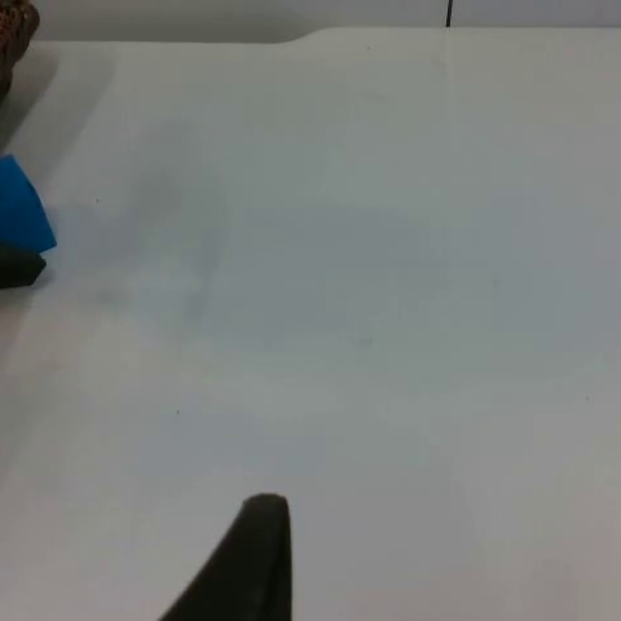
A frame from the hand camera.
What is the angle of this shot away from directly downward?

Roughly 42 deg

